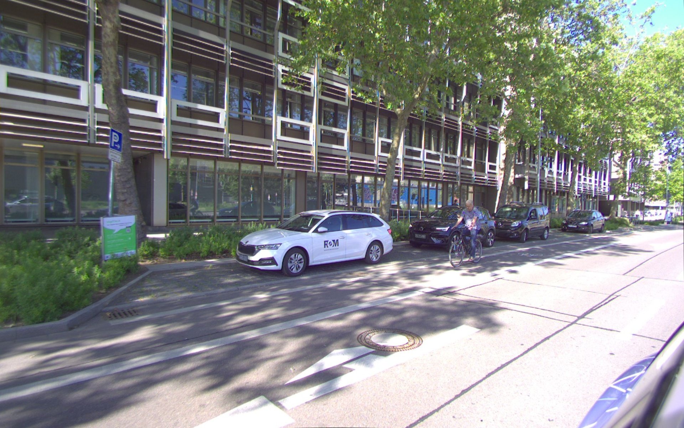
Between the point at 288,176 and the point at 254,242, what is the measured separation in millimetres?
11622

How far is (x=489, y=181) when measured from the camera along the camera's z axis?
3233 centimetres

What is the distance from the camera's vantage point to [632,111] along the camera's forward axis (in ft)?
75.1

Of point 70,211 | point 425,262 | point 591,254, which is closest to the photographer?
point 425,262

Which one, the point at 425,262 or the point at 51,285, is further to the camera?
the point at 425,262

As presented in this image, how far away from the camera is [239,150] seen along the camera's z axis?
16.2 meters

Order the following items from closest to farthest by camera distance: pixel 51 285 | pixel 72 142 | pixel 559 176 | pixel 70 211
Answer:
pixel 51 285 → pixel 72 142 → pixel 70 211 → pixel 559 176

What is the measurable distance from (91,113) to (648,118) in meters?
35.6

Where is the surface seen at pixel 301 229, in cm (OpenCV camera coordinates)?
(-88, 44, 853)

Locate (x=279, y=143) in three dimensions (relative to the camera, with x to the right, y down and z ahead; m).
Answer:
(-2.92, -3.17, 17.66)

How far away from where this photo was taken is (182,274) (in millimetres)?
7951

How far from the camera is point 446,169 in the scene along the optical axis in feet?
96.8

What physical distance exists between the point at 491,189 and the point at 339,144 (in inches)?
811

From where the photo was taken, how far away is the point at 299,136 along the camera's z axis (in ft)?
64.5

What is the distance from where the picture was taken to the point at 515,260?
10607 mm

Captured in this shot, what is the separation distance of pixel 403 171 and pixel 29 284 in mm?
21126

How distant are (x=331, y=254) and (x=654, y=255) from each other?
10.9 meters

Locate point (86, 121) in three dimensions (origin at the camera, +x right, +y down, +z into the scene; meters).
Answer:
(-9.32, -3.17, 13.15)

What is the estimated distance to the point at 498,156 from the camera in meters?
33.7

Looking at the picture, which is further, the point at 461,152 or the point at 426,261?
the point at 461,152

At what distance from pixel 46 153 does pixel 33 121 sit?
11.3 ft

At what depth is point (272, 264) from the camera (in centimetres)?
791

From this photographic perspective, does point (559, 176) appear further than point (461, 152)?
Yes
